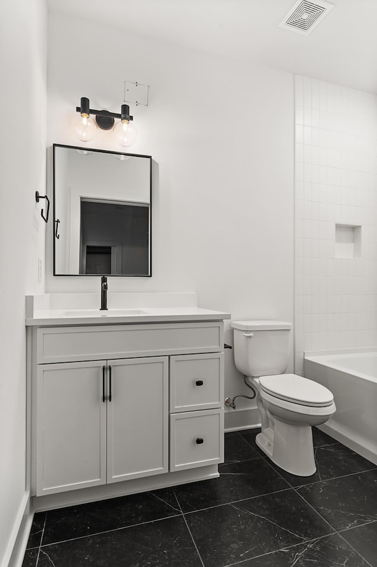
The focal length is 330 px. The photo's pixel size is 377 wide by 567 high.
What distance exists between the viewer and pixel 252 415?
2342 mm

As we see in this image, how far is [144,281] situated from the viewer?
214 centimetres

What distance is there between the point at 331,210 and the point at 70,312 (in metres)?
2.11

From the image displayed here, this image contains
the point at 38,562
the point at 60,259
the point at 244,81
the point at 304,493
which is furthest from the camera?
the point at 244,81

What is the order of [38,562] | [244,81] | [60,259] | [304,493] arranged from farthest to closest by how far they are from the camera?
[244,81]
[60,259]
[304,493]
[38,562]

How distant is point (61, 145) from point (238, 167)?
1192 mm

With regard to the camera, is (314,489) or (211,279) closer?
(314,489)

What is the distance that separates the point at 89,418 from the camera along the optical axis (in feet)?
4.80

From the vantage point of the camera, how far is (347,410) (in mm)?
2102

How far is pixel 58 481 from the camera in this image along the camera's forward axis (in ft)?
4.62

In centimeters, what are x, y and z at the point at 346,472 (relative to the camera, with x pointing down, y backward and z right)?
(102, -177, 85)

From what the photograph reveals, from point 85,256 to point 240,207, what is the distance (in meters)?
1.13

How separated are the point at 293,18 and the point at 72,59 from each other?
54.0 inches

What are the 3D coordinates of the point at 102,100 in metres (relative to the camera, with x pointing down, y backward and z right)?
(-1.15, -2.07, -0.54)

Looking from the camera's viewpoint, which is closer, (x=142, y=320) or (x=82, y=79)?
(x=142, y=320)

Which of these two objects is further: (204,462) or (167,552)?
(204,462)

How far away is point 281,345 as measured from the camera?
2211 mm

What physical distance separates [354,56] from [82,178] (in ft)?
6.90

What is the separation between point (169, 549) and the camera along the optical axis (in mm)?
1253

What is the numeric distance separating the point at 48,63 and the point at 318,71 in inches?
76.2

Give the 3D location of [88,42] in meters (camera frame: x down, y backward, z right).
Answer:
(-1.50, -2.05, -0.62)

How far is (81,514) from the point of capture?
56.4 inches

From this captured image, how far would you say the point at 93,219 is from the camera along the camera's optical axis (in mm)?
2045
